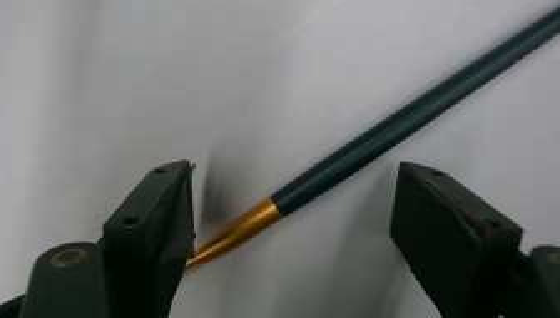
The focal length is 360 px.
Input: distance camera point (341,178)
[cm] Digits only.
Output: 10
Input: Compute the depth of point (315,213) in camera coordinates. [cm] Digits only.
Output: 11
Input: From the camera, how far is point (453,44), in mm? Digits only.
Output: 100
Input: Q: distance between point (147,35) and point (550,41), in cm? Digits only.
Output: 11
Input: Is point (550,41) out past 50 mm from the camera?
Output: Yes.
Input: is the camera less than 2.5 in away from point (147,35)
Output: No.
